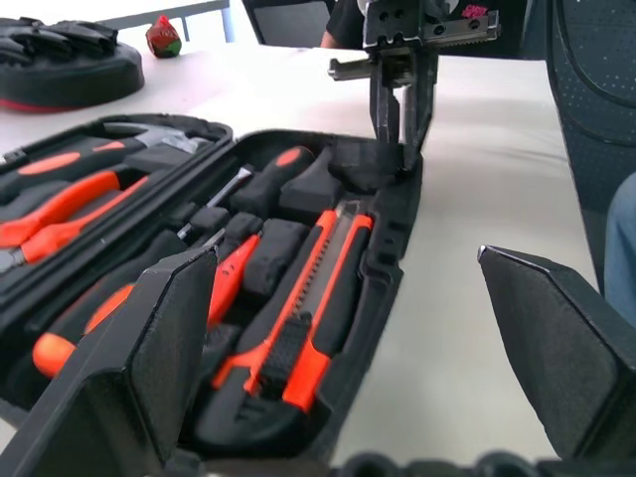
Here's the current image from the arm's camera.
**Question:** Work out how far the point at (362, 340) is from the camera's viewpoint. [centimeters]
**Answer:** 14.7 cm

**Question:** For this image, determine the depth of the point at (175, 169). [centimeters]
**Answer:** 25.8 cm

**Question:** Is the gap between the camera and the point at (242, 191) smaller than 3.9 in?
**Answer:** no

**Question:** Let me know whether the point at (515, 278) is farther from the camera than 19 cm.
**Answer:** no

